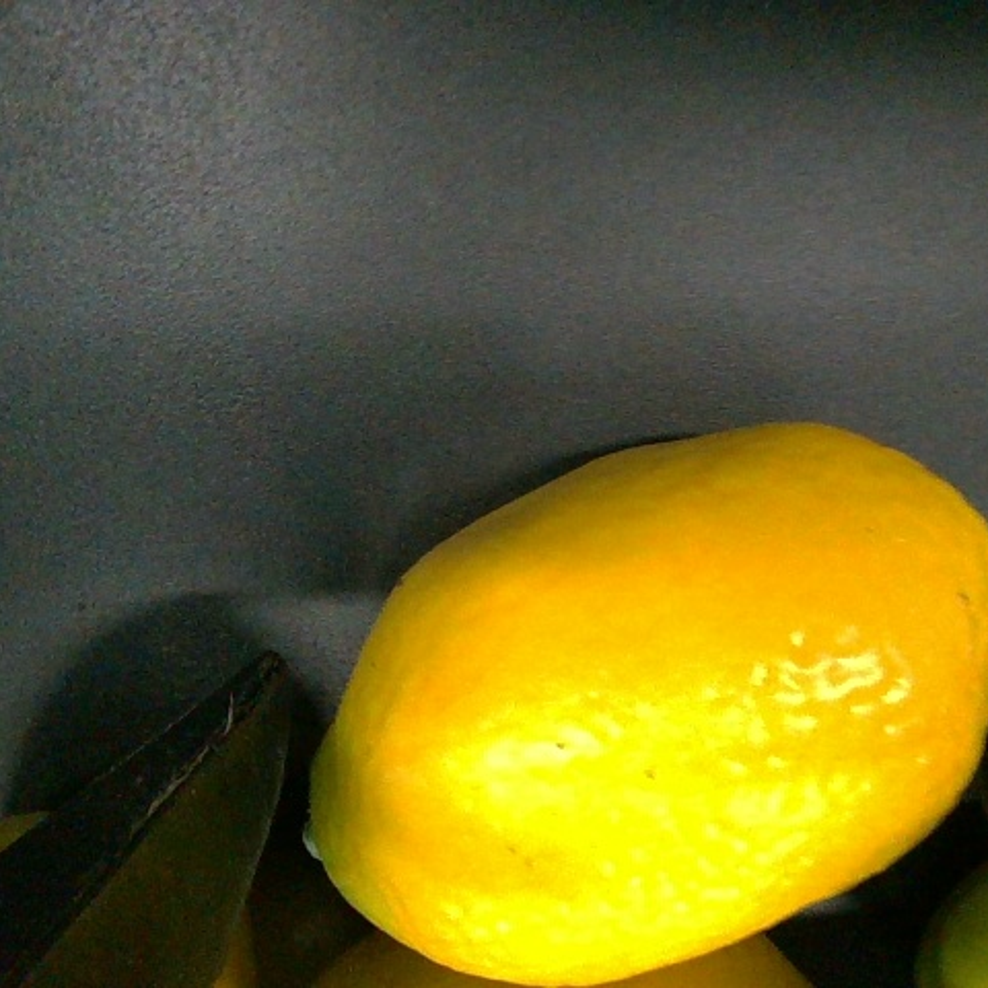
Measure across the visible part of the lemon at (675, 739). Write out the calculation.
Real size ≈ 5.0 cm
Opposite edges: (550, 482), (767, 926)
Apparent size = sqrt((767 - 550)^2 + (926 - 482)^2) = 494 px
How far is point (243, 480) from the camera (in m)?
0.11
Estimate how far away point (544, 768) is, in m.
0.07
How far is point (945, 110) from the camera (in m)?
0.11
